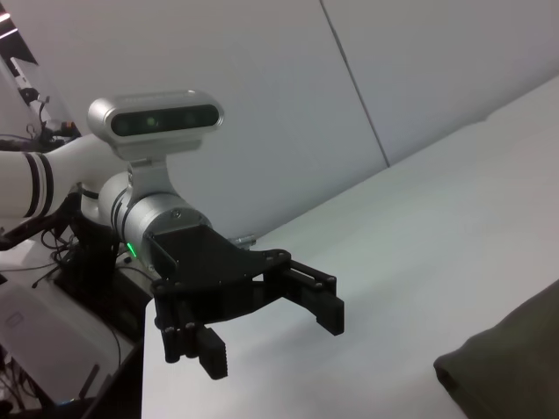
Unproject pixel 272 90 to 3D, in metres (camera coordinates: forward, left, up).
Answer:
(0.821, 0.011, 0.183)

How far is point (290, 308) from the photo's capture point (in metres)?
0.58

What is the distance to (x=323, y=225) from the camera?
2.496ft

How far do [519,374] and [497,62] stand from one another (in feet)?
2.20

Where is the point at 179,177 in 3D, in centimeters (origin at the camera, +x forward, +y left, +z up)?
(82.3, 15.4, 4.9)

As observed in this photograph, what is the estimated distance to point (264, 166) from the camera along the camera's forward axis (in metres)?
0.85

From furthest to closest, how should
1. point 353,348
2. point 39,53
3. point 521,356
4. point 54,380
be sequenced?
1. point 54,380
2. point 39,53
3. point 353,348
4. point 521,356

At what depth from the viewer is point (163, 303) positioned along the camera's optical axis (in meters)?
0.30

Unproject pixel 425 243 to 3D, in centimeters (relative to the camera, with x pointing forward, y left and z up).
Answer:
(57.1, -15.7, -3.7)

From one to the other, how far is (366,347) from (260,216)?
43.9 centimetres

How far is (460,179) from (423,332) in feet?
0.99

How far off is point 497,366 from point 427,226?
0.26 m

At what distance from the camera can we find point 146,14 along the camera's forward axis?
2.483ft

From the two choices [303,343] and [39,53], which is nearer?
[303,343]

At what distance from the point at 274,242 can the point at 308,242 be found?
8.1 cm

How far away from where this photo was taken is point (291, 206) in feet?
2.85

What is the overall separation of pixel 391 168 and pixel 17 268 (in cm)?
111.4

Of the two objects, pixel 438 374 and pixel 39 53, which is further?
pixel 39 53

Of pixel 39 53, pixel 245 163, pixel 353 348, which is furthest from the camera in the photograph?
pixel 245 163

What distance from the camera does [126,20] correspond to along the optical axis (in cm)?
75.3

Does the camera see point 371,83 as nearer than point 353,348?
No

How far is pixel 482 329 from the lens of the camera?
0.41m

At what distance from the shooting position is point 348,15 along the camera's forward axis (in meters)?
0.81
